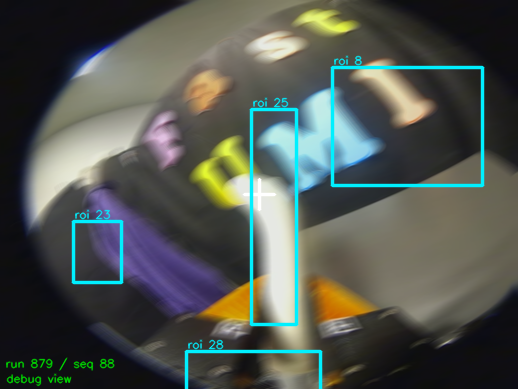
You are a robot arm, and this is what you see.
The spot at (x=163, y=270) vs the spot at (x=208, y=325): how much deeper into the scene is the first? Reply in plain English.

The difference in camera distance, the spot at (x=163, y=270) minus the spot at (x=208, y=325), is 22.8 cm.

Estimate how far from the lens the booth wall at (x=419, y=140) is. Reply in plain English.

The range from the camera to the booth wall at (x=419, y=140) is 37.7 cm.

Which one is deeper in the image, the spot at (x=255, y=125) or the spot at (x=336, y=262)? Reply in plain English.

Ranking the spot at (x=336, y=262) and the spot at (x=255, y=125) by depth, the farther comes out as the spot at (x=255, y=125).

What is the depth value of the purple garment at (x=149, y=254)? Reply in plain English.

The depth at the purple garment at (x=149, y=254) is 28.8 cm.

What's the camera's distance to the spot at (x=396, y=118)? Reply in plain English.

The depth at the spot at (x=396, y=118) is 39.5 cm.

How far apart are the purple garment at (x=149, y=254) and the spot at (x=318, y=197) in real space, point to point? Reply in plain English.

Between the purple garment at (x=149, y=254) and the spot at (x=318, y=197), the distance is 59.1 cm.

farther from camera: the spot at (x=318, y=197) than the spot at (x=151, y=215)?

no

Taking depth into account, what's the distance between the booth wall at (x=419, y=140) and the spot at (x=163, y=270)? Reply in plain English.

In the real scene, the booth wall at (x=419, y=140) and the spot at (x=163, y=270) are separated by 81.8 cm, point to point.

